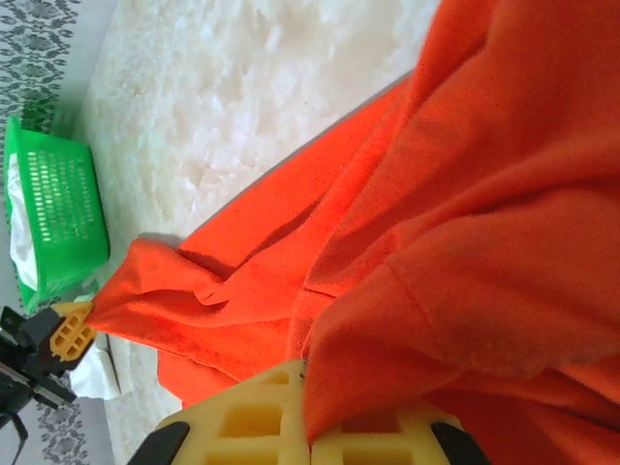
| the spot at (10, 120) farther than the spot at (338, 151) by | 0.334m |
| camera range to the spot at (76, 232) | 0.538m |
| the spot at (84, 101) behind the spot at (462, 115) (depth) | 0.470m |
| distance from camera to the spot at (90, 228) | 0.559m |
| lens-to-spot at (391, 139) distance | 0.160m |
| the spot at (462, 115) / the spot at (10, 120) distance | 0.637m |
